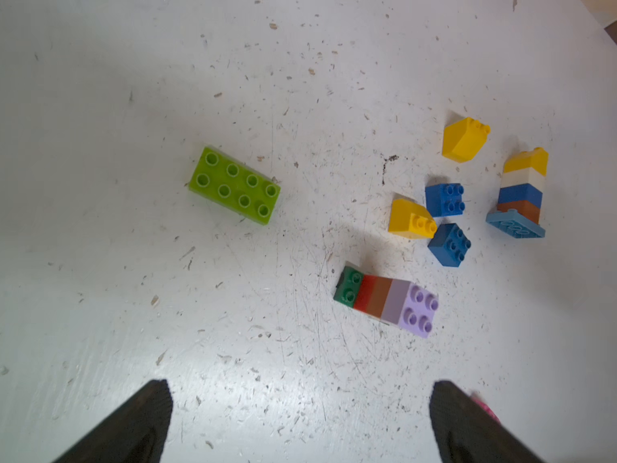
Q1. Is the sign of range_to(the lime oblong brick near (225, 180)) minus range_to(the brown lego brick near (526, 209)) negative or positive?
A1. negative

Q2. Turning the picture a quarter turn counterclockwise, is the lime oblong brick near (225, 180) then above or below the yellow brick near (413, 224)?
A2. below

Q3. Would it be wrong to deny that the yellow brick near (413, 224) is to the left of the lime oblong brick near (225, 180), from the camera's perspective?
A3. no

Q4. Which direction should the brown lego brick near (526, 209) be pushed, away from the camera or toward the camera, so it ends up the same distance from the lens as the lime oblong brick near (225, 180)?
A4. toward the camera

